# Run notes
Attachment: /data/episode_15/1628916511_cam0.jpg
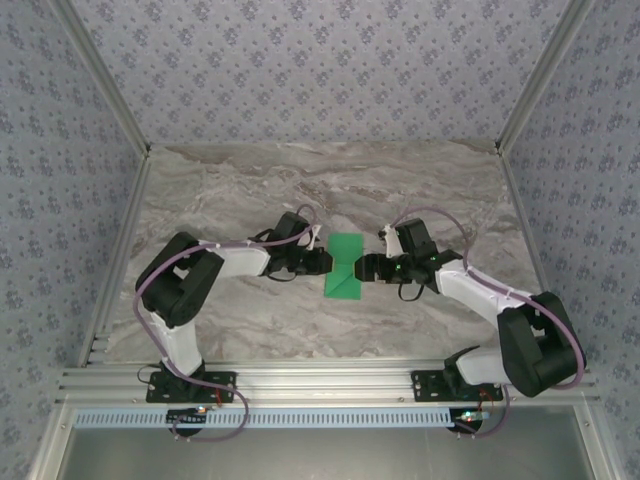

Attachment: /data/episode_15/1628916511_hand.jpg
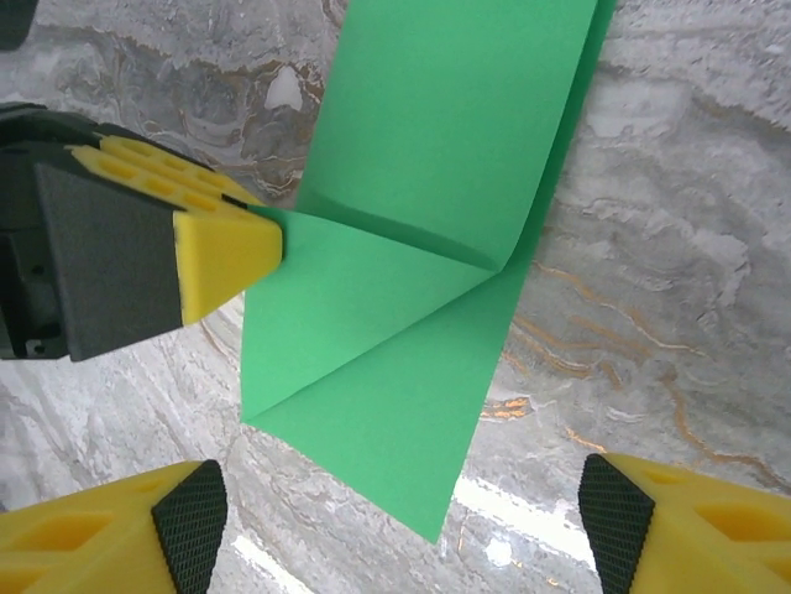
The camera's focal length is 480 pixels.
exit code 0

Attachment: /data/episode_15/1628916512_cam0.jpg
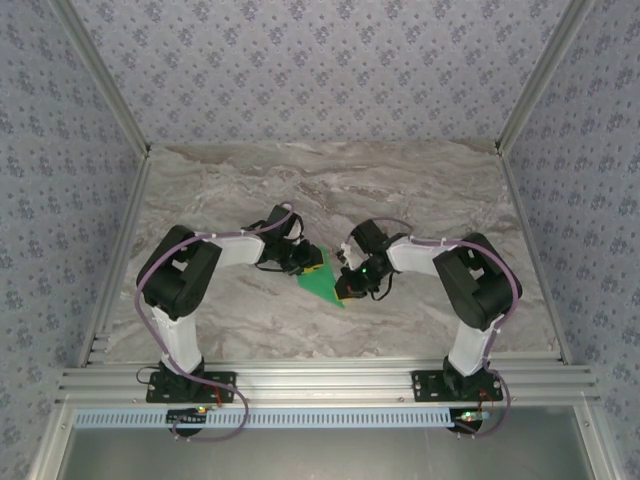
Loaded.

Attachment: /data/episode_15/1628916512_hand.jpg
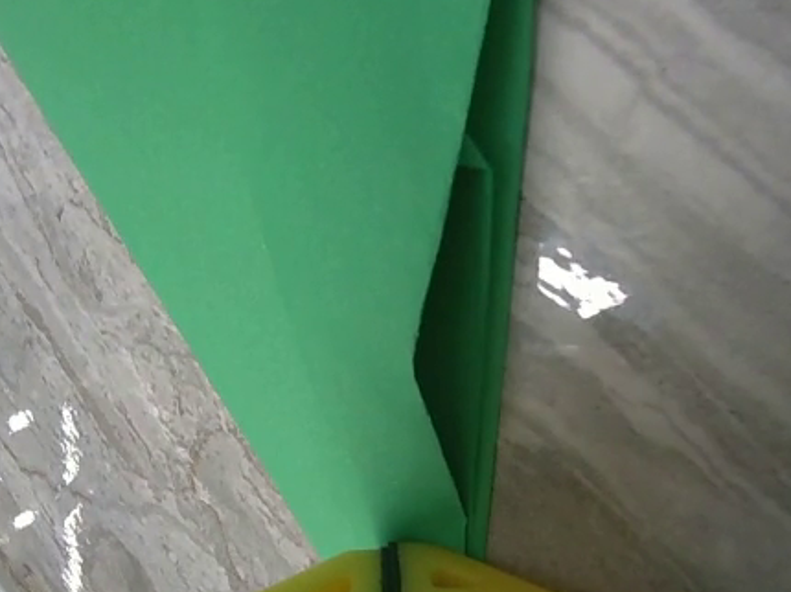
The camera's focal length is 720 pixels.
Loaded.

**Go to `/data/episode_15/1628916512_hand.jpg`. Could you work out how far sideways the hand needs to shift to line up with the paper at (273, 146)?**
0.014 meters left

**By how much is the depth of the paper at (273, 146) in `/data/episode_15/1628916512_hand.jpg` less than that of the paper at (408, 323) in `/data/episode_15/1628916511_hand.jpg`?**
0.072 meters

